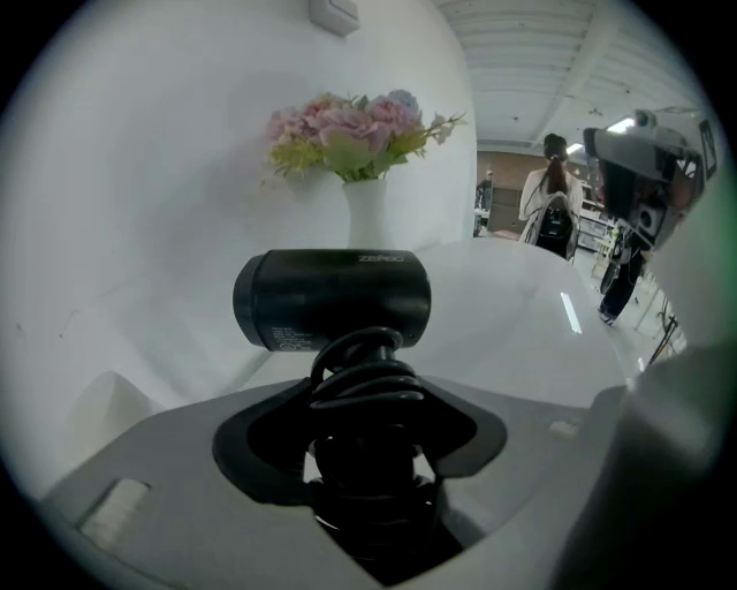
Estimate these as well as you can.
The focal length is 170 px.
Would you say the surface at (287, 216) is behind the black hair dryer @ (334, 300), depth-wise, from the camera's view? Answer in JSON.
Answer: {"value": true}
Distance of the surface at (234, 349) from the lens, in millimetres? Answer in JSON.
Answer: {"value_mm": 203}
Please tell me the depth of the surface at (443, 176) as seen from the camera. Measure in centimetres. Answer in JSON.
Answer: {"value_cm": 67.5}
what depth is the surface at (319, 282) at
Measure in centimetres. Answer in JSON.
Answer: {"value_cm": 10.6}
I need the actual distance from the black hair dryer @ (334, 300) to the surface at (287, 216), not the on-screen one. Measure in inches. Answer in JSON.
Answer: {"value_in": 7.2}
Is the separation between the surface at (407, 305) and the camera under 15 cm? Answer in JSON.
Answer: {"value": true}
